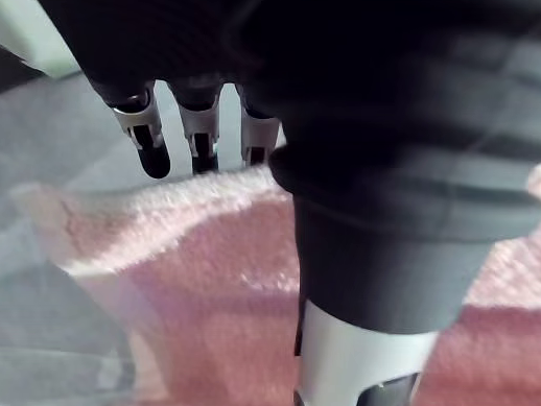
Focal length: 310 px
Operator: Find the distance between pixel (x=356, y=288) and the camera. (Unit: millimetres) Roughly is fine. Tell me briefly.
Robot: The scene depth at pixel (x=356, y=288) is 59 millimetres.
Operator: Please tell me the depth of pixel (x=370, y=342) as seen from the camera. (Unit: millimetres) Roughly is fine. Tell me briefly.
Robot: Pixel (x=370, y=342) sits 61 millimetres from the camera.
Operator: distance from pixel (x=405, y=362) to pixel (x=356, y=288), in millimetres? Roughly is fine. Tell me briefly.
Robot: From pixel (x=405, y=362) to pixel (x=356, y=288) it is 19 millimetres.
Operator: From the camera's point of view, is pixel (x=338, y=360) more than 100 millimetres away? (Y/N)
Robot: N
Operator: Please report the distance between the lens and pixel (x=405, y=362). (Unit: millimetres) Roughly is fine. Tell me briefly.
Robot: The range from the camera to pixel (x=405, y=362) is 62 millimetres.
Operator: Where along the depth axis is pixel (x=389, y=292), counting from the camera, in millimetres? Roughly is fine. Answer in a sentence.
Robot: From where the picture was taken, pixel (x=389, y=292) is about 58 millimetres away.
